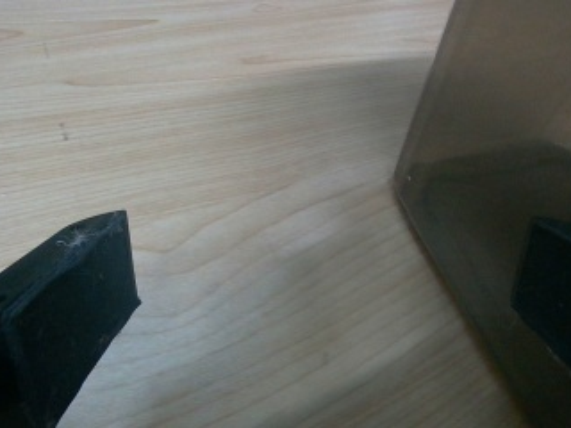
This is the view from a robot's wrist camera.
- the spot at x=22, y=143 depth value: 163 mm.
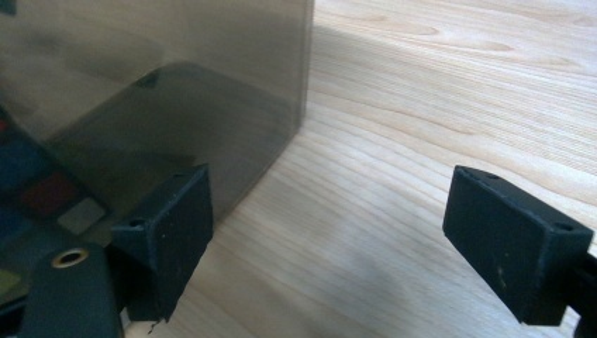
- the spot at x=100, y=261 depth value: 58 mm.
